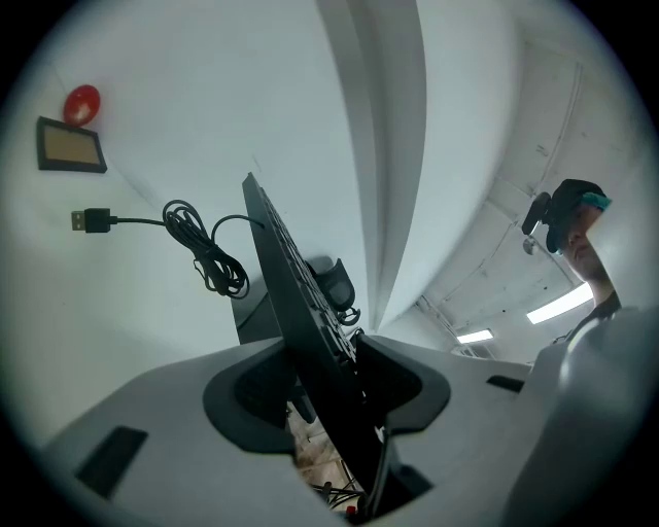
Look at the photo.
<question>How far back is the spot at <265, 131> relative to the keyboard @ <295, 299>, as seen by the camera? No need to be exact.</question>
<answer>15 cm.</answer>
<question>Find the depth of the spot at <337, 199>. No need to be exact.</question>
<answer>50 cm.</answer>
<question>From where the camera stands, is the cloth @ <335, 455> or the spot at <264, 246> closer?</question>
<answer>The camera can't see the cloth from here.</answer>
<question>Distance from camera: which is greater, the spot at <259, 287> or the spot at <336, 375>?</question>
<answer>The spot at <259, 287>.</answer>
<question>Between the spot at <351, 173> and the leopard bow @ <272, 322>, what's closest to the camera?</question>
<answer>I can't see the leopard bow here.</answer>
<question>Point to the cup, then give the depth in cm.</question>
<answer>I don't see any cup in this image.</answer>
